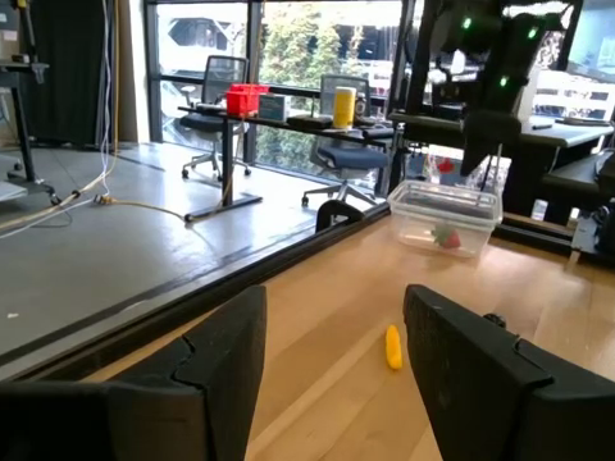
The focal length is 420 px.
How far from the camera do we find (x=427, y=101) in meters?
1.20

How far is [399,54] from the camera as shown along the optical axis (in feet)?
10.47

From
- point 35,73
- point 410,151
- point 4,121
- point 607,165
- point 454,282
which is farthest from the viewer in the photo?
point 4,121

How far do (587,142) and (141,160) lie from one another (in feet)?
13.51

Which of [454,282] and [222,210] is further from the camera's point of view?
[222,210]

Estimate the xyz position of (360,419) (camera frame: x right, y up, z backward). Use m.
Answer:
(0.041, -0.147, -0.321)

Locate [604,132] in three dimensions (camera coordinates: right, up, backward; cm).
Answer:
(80.9, 26.8, -113.9)

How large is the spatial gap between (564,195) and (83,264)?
223.7 cm

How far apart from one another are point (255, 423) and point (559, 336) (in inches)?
13.77

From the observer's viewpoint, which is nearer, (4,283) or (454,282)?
(454,282)

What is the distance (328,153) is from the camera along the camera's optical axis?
3.02 m

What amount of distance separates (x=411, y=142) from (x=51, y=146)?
15.162 ft

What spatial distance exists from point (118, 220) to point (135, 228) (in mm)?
183

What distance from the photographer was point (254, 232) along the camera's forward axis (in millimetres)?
2864

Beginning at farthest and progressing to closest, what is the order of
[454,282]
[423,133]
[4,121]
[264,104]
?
[4,121] → [264,104] → [423,133] → [454,282]

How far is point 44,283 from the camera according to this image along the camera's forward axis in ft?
6.61

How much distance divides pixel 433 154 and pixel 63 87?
444.3 centimetres

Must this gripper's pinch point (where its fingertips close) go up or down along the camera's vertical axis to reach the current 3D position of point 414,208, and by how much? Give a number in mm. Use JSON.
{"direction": "up", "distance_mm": 53}

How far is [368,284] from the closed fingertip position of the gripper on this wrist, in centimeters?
42.4

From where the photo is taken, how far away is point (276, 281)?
513 millimetres

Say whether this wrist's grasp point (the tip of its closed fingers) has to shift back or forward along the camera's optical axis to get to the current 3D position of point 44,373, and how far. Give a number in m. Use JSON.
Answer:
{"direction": "forward", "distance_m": 0.197}

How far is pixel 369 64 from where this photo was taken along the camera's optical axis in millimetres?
3439

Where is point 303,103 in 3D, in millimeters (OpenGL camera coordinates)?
(-40, 1085, -3542)

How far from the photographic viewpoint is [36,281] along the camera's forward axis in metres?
2.02

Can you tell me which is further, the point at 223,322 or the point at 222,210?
the point at 222,210

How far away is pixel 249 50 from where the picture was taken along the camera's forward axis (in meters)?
3.77

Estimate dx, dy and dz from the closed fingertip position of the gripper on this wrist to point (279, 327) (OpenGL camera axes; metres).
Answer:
(-0.037, -0.079, -0.315)
